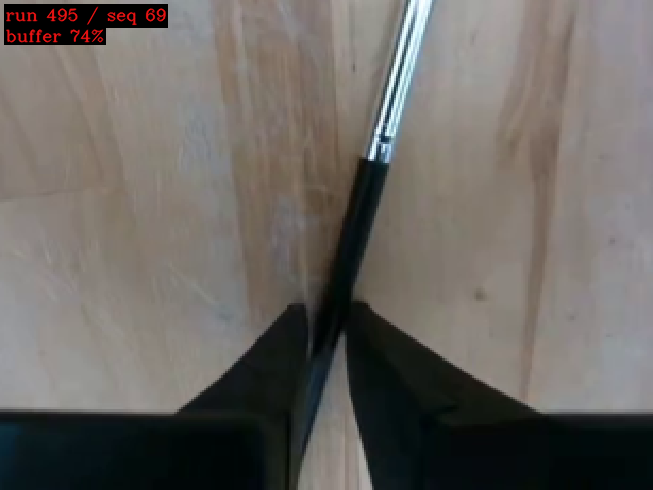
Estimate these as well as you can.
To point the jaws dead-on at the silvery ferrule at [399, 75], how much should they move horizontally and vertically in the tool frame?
Right by 1.3 cm / up by 5.7 cm.

